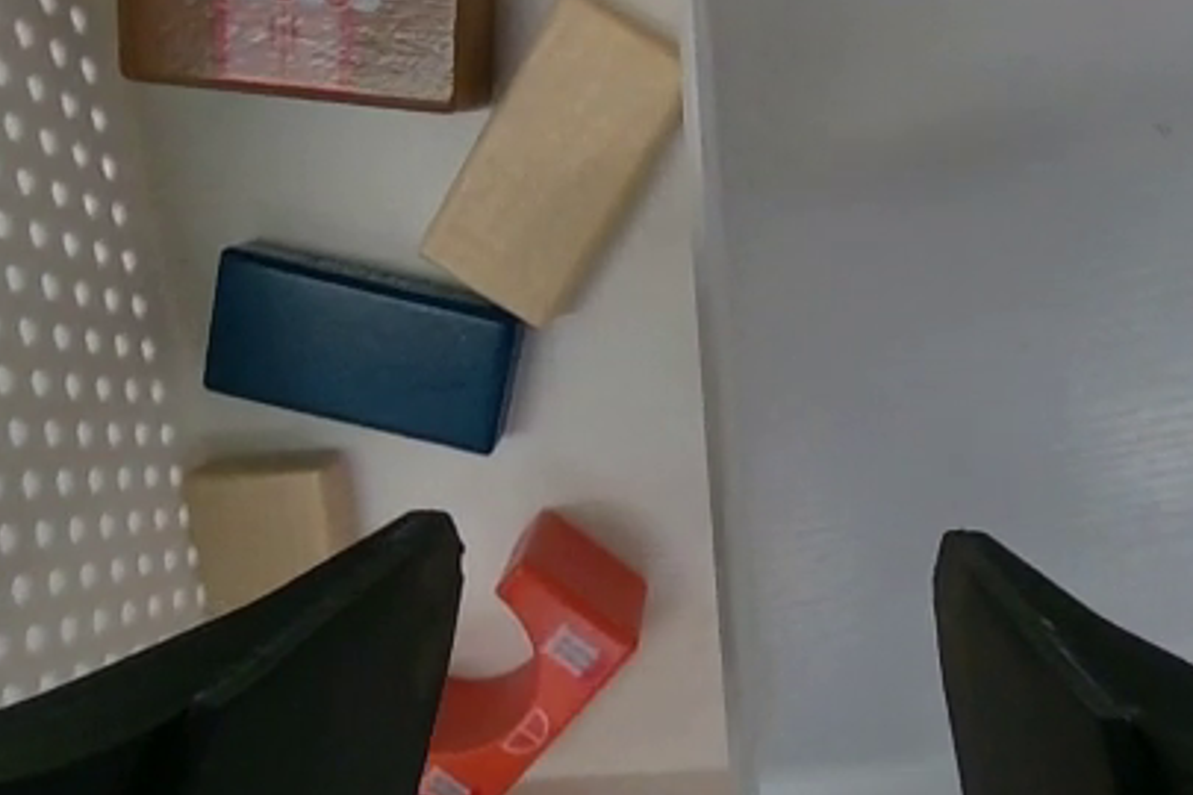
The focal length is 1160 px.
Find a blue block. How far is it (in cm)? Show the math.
Position in the image: (360, 348)
Opposite edges: (214, 310), (512, 378)
Size in the image = sqrt((512 - 214)**2 + (378 - 310)**2) = 306 px
Real size ~ 6.2 cm
Depth = focal length * real size / size in the image = 1160 * 6.2 / 306 = 23.5 cm
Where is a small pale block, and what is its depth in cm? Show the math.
Position in the image: (266, 510)
Opposite edges: (193, 541), (355, 498)
Size in the image = sqrt((355 - 193)**2 + (541 - 498)**2) = 168 px
Real size ~ 3.5 cm
Depth = focal length * real size / size in the image = 1160 * 3.5 / 168 = 24.2 cm
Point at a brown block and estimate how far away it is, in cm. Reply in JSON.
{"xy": [304, 4], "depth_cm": 20.2}
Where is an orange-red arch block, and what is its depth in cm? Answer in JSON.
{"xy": [531, 666], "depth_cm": 26.0}
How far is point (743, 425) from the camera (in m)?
0.257
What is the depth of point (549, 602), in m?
0.235
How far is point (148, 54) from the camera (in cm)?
20.4
